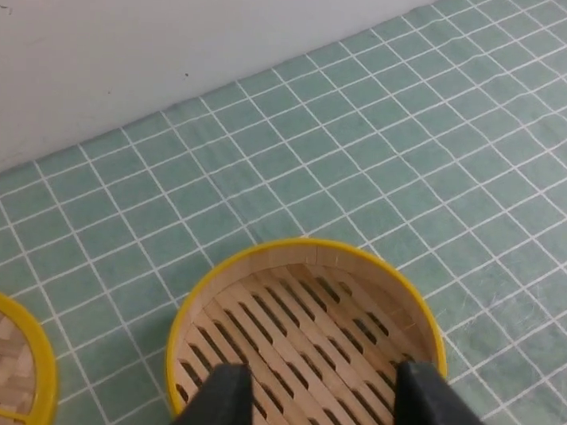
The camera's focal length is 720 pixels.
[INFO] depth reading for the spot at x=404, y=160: 77 cm
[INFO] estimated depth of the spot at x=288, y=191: 75 cm
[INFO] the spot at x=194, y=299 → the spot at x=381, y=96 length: 36 cm
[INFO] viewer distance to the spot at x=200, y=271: 69 cm
